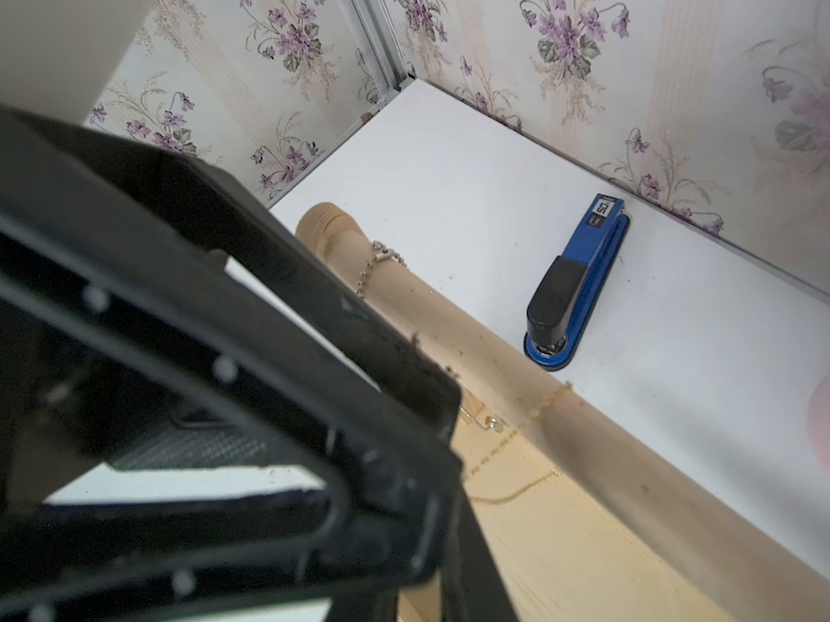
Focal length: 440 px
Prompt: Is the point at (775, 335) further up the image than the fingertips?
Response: yes

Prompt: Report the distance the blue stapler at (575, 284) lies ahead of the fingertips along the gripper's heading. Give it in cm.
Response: 23.5 cm

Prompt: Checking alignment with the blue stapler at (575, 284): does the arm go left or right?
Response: right

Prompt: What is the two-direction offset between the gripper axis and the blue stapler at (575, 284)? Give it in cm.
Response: right 12.5 cm, down 8.6 cm

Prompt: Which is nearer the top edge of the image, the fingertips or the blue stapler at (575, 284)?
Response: the blue stapler at (575, 284)

